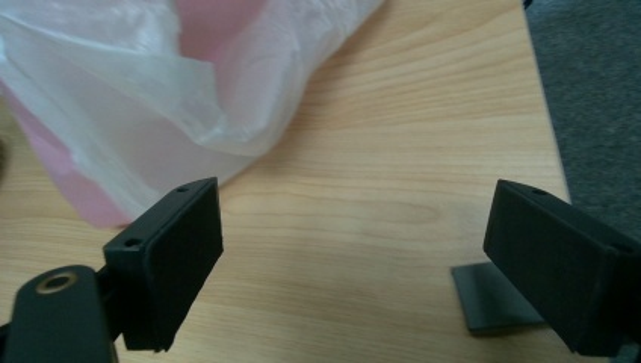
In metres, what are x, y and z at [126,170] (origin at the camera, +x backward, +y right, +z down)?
(-0.145, -0.086, -0.005)

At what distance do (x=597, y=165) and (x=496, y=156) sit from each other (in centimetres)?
80.1

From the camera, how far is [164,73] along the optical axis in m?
0.11

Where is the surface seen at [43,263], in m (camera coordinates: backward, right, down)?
(-0.186, -0.158, 0.047)

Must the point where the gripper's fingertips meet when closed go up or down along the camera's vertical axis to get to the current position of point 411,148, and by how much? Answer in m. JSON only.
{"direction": "up", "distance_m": 0.021}

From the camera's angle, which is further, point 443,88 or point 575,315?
point 443,88

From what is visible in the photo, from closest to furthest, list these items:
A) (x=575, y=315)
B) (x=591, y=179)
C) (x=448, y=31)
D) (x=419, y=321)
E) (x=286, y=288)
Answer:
(x=575, y=315) < (x=419, y=321) < (x=286, y=288) < (x=448, y=31) < (x=591, y=179)

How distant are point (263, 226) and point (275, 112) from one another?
0.172 ft

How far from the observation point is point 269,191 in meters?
0.16

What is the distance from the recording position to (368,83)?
180mm

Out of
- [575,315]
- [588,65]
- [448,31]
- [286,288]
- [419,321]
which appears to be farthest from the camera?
[588,65]

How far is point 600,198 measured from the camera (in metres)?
0.69

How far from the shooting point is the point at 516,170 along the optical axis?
128 millimetres

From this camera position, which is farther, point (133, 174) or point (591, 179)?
point (591, 179)

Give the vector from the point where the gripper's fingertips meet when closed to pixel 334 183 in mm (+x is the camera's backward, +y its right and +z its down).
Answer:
(-39, -2, -5)

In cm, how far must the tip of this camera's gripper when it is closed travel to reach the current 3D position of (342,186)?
3.7

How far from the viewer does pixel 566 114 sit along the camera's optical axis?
0.80m

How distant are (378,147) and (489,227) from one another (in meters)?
0.07

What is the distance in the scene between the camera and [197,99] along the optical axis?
113 millimetres

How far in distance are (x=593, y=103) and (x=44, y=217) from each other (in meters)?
1.05

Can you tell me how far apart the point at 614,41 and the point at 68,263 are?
3.996 feet

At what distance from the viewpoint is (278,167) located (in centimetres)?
16.8

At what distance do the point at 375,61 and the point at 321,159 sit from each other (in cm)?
7.1

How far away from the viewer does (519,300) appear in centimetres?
10.3

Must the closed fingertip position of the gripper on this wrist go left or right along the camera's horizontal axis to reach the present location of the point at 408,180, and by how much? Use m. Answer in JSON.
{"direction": "right", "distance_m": 0.029}

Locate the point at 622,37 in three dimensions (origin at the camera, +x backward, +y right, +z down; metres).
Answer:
(-0.866, 0.799, -0.381)

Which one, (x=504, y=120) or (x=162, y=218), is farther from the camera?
(x=504, y=120)
